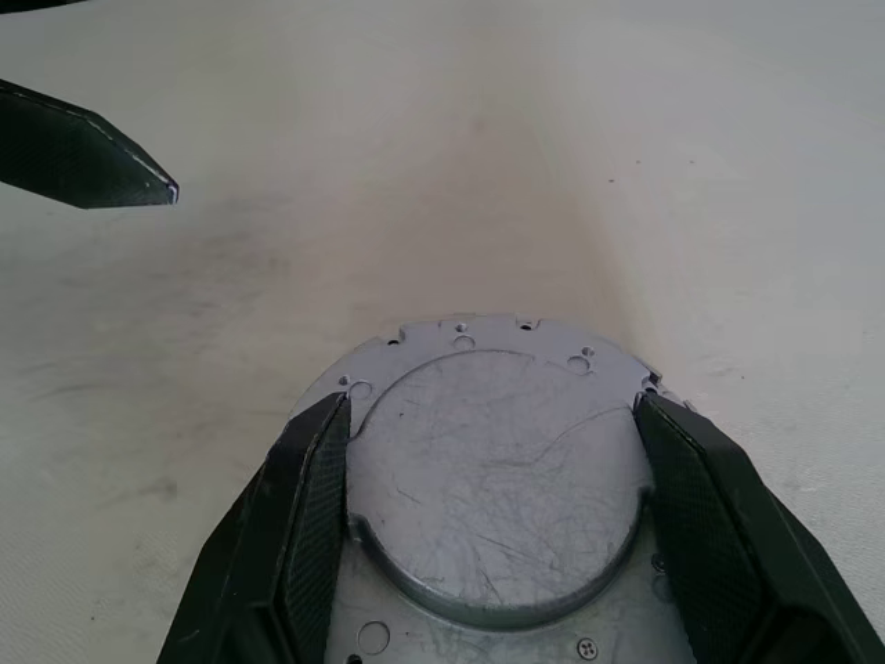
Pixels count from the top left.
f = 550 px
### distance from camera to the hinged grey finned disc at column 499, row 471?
Roughly 94 millimetres

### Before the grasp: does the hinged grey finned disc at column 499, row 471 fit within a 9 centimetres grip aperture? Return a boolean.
True

